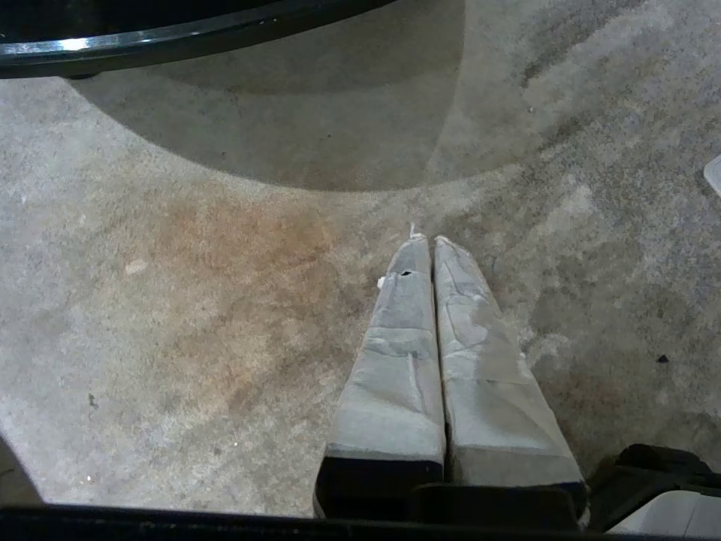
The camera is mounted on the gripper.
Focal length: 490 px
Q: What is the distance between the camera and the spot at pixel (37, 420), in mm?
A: 597 mm
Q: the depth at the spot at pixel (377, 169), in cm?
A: 64.1 cm
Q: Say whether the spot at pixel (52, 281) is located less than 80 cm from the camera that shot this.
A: Yes
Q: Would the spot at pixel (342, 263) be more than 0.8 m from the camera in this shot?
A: No
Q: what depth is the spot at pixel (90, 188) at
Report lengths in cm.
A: 64.0 cm
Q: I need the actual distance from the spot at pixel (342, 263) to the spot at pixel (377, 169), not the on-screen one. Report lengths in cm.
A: 13.4 cm
